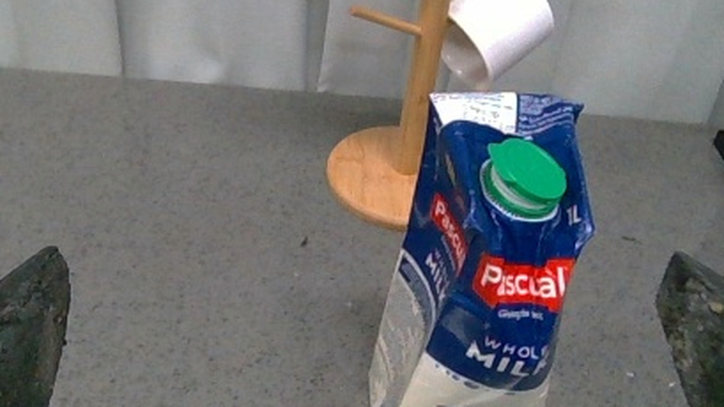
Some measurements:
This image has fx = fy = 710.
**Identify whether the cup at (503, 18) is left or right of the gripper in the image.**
right

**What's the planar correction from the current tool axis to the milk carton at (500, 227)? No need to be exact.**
right by 3 inches; down by 4 inches

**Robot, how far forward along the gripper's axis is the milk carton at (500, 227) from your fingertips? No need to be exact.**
approx. 6 inches

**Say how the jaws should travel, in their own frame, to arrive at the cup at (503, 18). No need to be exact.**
right by 6 inches; down by 4 inches; forward by 16 inches

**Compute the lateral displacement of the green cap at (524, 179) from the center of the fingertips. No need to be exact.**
right by 3 inches

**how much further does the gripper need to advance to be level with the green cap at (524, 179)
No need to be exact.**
approx. 6 inches

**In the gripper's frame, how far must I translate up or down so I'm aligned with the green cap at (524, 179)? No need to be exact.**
down by 3 inches

